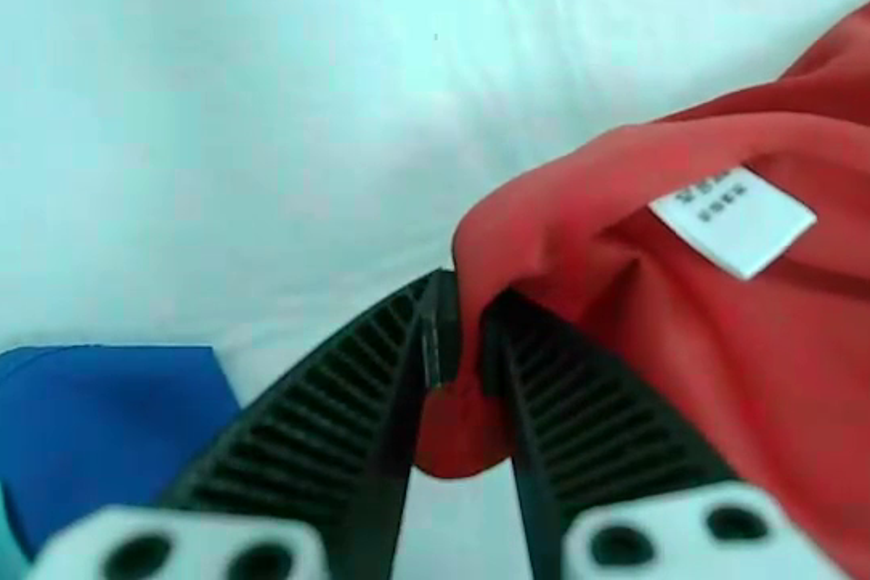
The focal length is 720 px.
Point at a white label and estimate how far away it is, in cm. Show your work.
Pixel: (732, 219)
Edge pixels: (699, 253), (761, 178)
Size in pixels = √((761 - 699)² + (253 - 178)²) = 97 px
Real size ≈ 1.8 cm
Distance = focal length × real size / size in pixels = 720 × 1.8 / 97 = 13.4 cm
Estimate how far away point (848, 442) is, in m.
0.141
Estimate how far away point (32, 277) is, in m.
0.207
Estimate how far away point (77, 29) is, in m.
0.194
